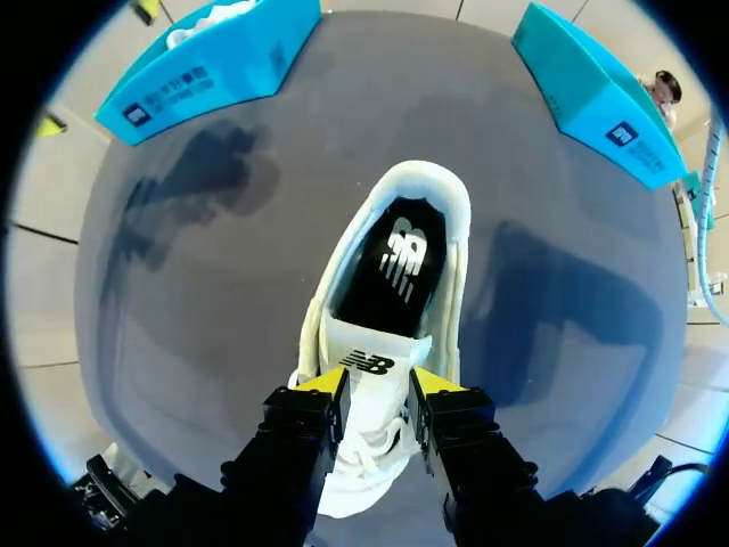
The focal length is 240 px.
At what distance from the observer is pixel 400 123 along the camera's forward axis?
0.222 metres

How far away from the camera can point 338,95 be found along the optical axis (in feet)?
0.737

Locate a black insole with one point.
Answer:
[399, 268]

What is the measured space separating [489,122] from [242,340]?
0.370 meters

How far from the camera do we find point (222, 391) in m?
0.193

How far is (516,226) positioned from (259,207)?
0.263m

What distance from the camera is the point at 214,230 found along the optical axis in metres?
0.207

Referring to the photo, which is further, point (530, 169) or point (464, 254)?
point (530, 169)

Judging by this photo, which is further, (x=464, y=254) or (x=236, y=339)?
(x=236, y=339)

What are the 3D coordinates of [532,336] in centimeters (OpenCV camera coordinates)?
(15.7, 5.8, 20.7)

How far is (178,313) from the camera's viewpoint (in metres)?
0.198

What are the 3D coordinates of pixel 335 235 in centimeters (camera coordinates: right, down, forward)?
(-4.0, -4.0, 21.0)

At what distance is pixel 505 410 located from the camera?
0.655ft

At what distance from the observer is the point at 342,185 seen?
214 millimetres

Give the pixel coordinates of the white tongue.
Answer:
(370, 367)

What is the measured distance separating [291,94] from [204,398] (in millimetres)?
383

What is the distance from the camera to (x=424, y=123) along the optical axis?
8.79 inches

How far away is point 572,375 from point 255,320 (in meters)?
0.358
